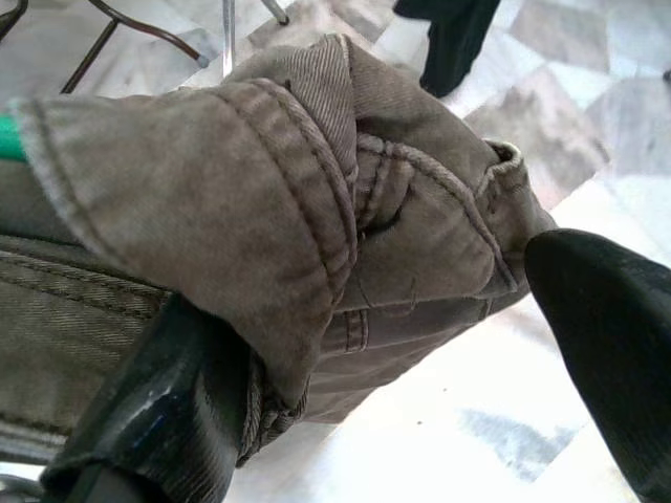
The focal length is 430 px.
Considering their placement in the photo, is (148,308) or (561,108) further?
(561,108)

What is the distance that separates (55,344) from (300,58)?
2.77 inches

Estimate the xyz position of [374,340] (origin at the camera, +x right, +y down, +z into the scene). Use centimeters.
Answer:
(0.9, 2.5, 11.1)

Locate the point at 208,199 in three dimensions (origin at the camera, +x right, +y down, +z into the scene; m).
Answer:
(-0.019, -0.007, 0.061)

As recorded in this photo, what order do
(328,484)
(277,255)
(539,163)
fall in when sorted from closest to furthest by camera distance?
(277,255)
(328,484)
(539,163)

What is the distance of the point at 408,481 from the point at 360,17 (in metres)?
1.148

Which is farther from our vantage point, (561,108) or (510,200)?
(561,108)

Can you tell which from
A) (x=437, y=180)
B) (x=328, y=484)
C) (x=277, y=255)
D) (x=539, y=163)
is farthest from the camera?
(x=539, y=163)

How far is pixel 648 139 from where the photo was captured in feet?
3.255

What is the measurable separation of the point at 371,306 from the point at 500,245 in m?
0.034

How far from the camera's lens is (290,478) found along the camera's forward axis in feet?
2.305

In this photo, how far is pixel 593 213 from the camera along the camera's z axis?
2.973 ft

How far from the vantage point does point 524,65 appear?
109.8cm

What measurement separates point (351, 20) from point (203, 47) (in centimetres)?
41.4

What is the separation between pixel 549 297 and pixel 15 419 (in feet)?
0.372

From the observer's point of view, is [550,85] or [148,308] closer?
[148,308]

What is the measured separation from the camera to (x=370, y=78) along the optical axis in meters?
0.083

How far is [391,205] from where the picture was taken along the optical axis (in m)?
0.088

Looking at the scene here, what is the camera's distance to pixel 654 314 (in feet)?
0.205

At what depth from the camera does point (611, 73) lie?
108.7 centimetres

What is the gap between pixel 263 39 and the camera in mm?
1140

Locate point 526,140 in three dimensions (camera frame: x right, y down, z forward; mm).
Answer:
(436, -243, 989)

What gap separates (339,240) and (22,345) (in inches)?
2.75
